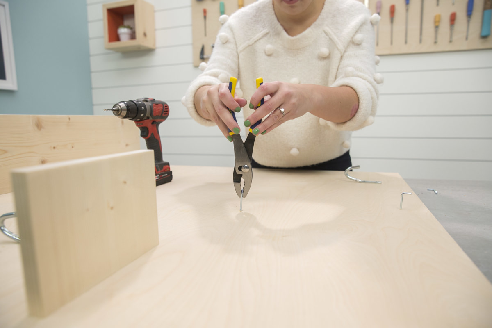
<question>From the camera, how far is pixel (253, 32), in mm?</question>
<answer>874</answer>
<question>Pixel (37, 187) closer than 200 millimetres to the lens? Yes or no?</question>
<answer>no</answer>
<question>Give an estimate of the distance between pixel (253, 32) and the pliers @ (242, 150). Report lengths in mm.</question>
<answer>418</answer>
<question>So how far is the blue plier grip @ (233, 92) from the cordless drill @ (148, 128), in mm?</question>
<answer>292</answer>
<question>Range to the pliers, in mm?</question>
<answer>594</answer>
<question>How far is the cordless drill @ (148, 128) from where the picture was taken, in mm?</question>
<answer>801</answer>
